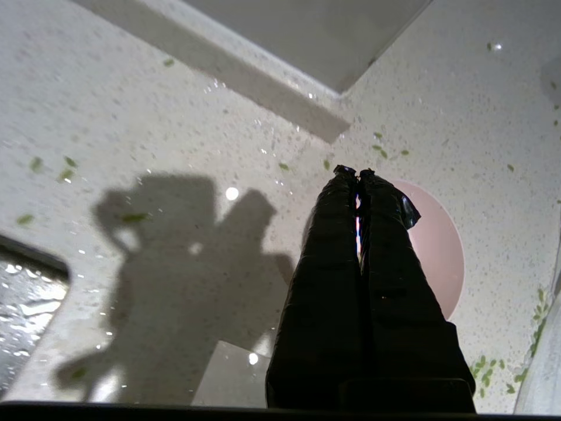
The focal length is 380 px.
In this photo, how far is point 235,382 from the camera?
29.1 centimetres

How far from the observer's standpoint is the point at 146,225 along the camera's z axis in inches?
11.79

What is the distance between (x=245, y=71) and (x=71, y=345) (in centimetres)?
24.7

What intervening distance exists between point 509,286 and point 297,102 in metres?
0.297

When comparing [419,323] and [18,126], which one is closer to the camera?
[419,323]

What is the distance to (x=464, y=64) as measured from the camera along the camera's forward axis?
0.457 metres

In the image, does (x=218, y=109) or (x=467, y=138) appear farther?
(x=467, y=138)

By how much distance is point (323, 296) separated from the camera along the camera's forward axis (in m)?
0.087

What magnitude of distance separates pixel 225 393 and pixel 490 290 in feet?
0.928

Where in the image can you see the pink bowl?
(439,251)

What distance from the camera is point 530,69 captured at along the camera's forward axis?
0.495 meters

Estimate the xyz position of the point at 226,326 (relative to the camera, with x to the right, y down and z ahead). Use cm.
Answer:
(-4.1, 8.9, 29.7)

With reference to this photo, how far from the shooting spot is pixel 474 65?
464mm

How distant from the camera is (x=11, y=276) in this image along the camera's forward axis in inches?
10.76

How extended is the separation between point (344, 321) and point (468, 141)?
1.367 ft

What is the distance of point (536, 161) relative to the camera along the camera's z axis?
1.478ft

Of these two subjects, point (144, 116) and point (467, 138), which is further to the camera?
point (467, 138)

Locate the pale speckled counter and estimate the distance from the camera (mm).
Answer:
(117, 106), 315 mm

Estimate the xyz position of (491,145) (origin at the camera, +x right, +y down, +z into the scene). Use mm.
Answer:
(253, -78, 436)
